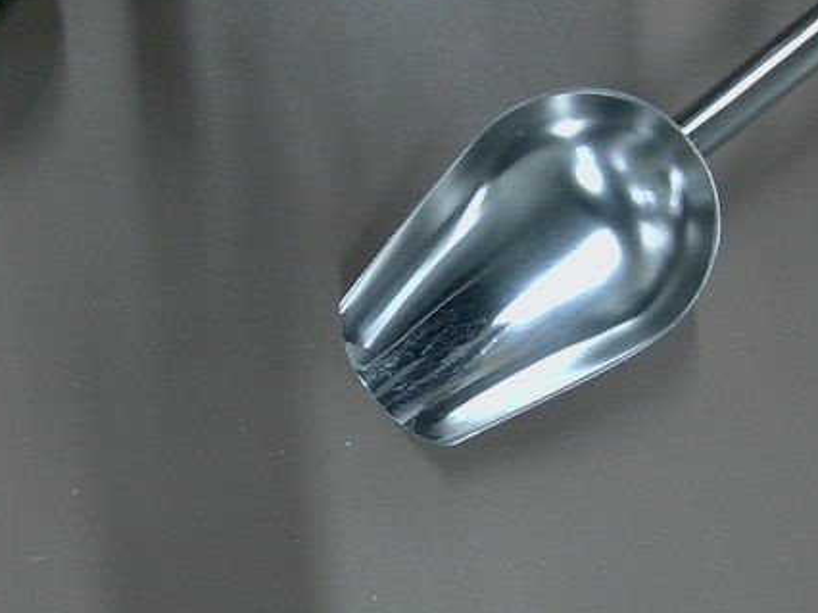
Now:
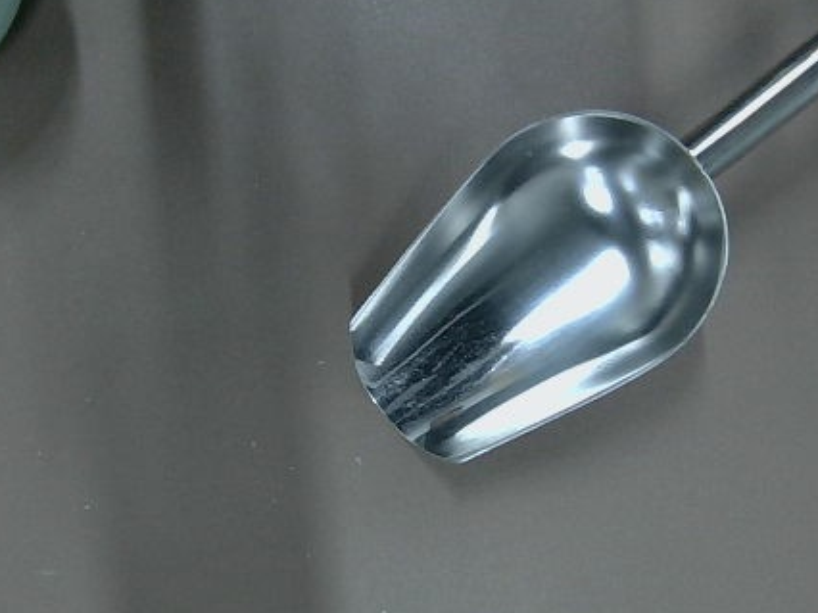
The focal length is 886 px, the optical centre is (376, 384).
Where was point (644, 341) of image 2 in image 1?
[635, 322]
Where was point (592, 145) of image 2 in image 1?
[583, 123]
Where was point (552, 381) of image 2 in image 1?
[542, 363]
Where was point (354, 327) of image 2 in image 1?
[343, 310]
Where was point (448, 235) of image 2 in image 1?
[438, 215]
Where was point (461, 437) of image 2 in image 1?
[452, 419]
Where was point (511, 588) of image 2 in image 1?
[502, 573]
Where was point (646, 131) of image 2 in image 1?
[637, 109]
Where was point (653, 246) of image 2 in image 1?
[645, 227]
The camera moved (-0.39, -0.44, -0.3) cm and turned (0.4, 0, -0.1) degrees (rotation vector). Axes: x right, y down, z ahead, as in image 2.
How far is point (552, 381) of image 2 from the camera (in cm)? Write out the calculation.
In image 1: (542, 363)
Lens distortion: small
Corrected for the turn = (542, 363) rotated by (-0.4, 0, 0.1) degrees = (542, 369)
Shift in y = 369 − 381 = -12 px
Pixels from centre = 369 − 384 = -15 px
Depth = (focal length × move down − pixels from centre × move ahead) ÷ shift = (886 × (-0.44) − (-15) × (-0.3)) ÷ (-12) = (-389.84 − 4.5) ÷ (-12) = -394.34 ÷ (-12) = 32.9 cm
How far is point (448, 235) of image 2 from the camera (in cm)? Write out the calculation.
In image 1: (438, 215)
Lens distortion: small
Corrected for the turn = (438, 215) rotated by (-0.4, 0, 0.1) degrees = (438, 222)
Shift in y = 222 − 235 = -13 px
Pixels from centre = 222 − 384 = -162 px
Depth = (focal length × move down − pixels from centre × move ahead) ÷ shift = (886 × (-0.44) − (-162) × (-0.3)) ÷ (-13) = (-389.84 − 48.6) ÷ (-13) = -438.44 ÷ (-13) = 33.7 cm
